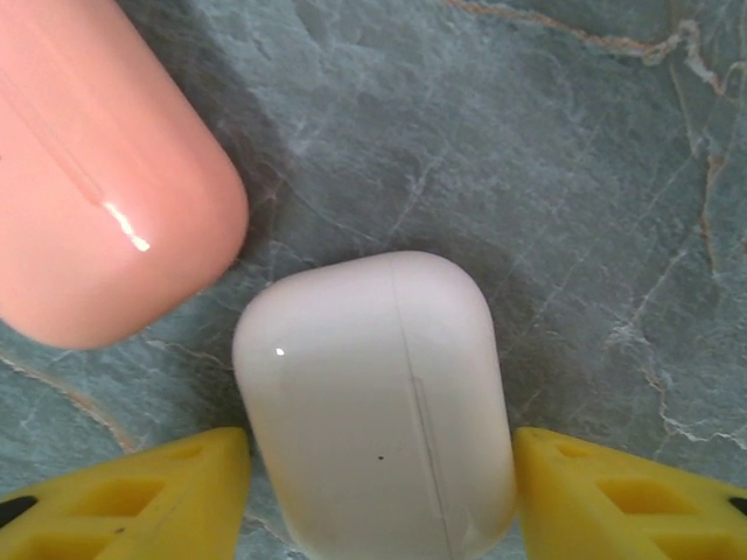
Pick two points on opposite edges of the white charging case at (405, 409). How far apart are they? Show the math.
Actual size ≈ 4.2 cm
Edge pixels: (254, 433), (502, 394)
Size in the image = √((502 − 254)² + (433 − 394)²) = 251 px
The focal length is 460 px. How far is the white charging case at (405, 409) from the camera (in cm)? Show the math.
Distance from the camera = focal length × actual size ÷ size in the image = 460 × 4.2 ÷ 251 = 7.7 cm
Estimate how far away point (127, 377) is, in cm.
9.3
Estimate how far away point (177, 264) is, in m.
0.071
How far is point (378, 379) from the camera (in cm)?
7.1
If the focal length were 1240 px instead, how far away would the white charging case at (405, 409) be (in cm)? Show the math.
Distance from the camera = focal length × actual size ÷ size in the image = 1240 × 4.2 ÷ 251 = 20.7 cm
